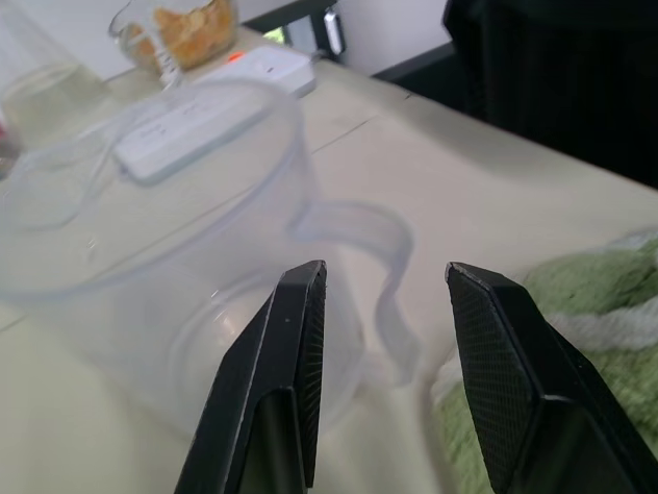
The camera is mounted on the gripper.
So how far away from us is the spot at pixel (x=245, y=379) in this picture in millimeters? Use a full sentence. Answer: Along the camera's viewing axis, the spot at pixel (x=245, y=379) is 60 millimeters out.
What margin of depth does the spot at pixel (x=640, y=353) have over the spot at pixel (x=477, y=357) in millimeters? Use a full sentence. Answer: Depth-wise, the spot at pixel (x=640, y=353) exceeds the spot at pixel (x=477, y=357) by 24 millimeters.
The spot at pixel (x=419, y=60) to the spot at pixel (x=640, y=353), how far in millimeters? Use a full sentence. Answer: The direct distance between the spot at pixel (x=419, y=60) and the spot at pixel (x=640, y=353) works out to 829 millimeters.
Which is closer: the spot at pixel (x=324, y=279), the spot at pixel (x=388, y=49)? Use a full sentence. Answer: Between the spot at pixel (x=388, y=49) and the spot at pixel (x=324, y=279), the nearer to the camera turns out to be the spot at pixel (x=324, y=279).
